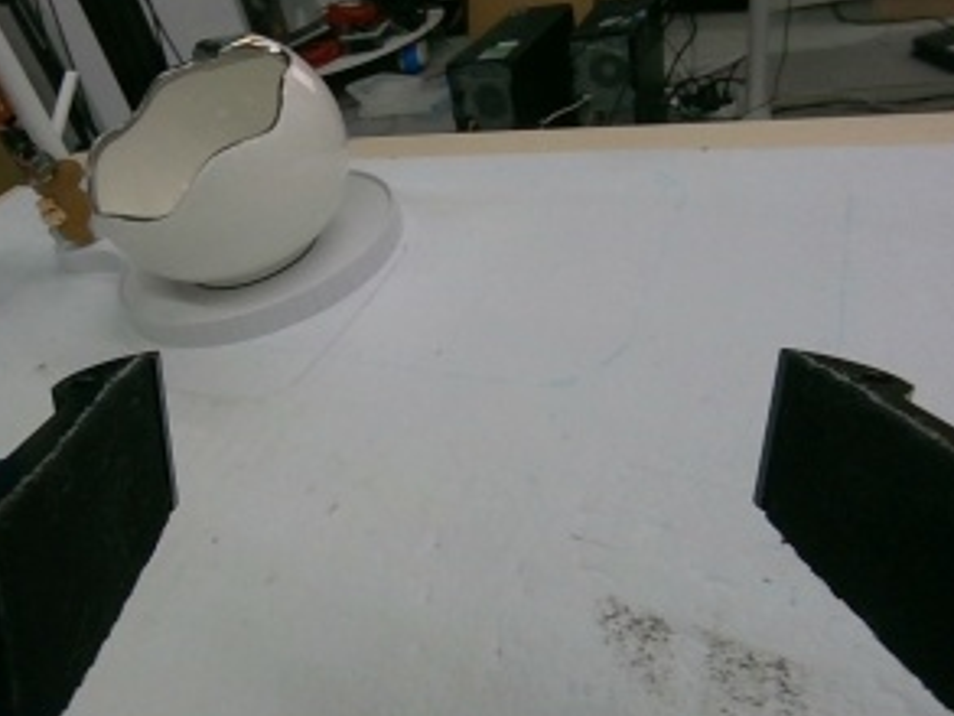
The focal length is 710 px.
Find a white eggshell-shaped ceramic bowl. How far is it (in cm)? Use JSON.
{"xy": [219, 170], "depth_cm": 30.6}
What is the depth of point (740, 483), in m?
0.216
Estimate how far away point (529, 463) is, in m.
0.245
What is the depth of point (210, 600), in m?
0.234
